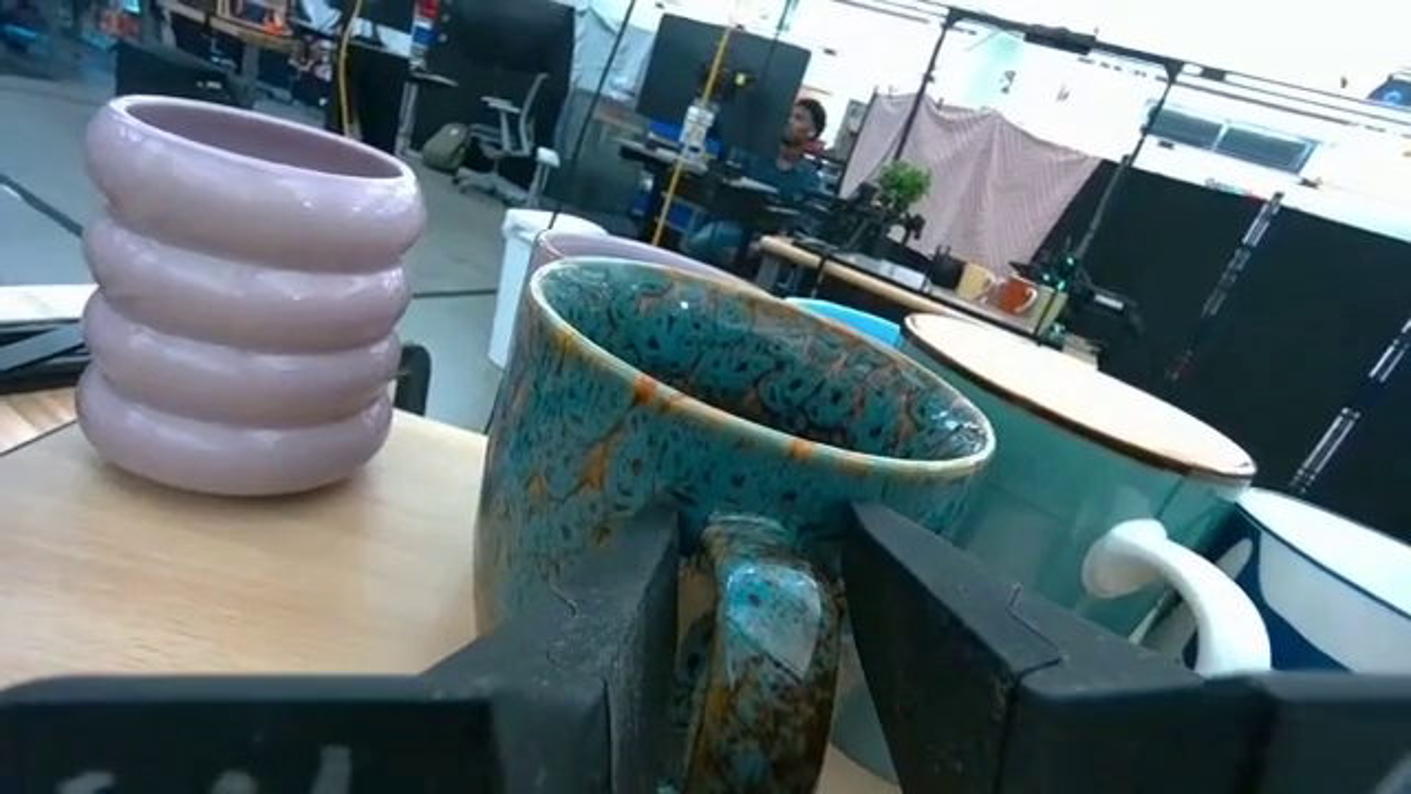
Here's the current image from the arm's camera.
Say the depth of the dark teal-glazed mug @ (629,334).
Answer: 17.2cm or so.
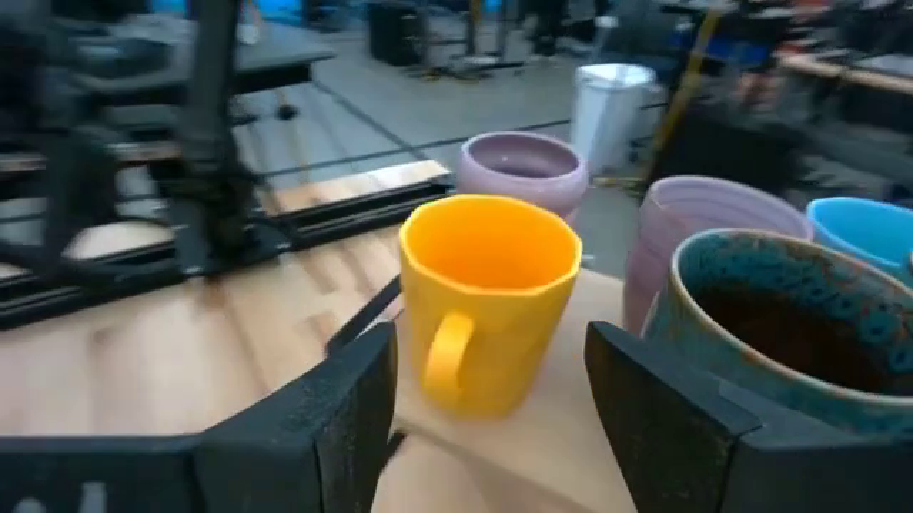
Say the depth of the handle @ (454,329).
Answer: 18.9cm or so.
